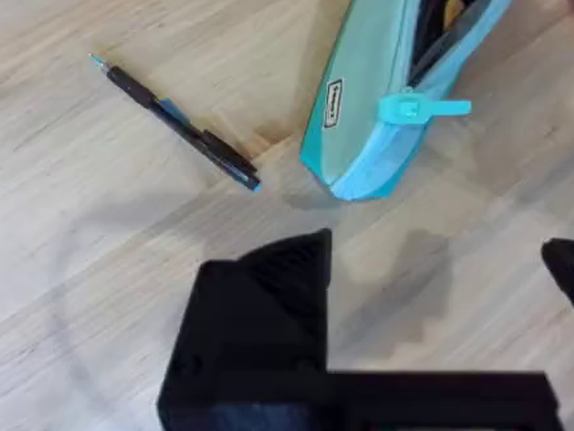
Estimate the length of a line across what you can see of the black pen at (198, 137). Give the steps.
Real size ≈ 14.8 cm
Opposite edges: (90, 55), (259, 183)
Size in the image = √((259 - 90)² + (183 - 55)²) = 212 px
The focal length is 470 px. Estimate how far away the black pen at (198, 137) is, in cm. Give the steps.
Depth = focal length × real size / size in the image = 470 × 14.8 / 212 = 32.8 cm
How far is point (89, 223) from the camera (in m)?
0.325
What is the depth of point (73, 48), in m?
0.331
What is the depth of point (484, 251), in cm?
39.0
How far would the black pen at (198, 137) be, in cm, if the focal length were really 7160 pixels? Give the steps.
Depth = focal length × real size / size in the image = 7160 × 14.8 / 212 = 499.8 cm
